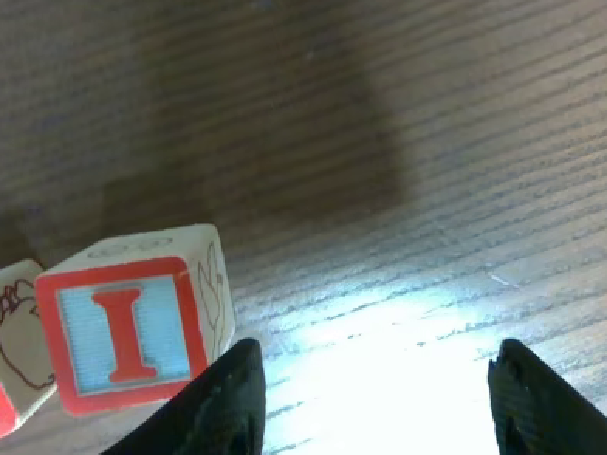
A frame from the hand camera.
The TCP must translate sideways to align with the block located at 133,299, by 0.047 metres to the left.
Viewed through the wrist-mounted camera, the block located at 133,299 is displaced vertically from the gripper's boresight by 0.009 metres up.
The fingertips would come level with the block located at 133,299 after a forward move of 0.009 metres.
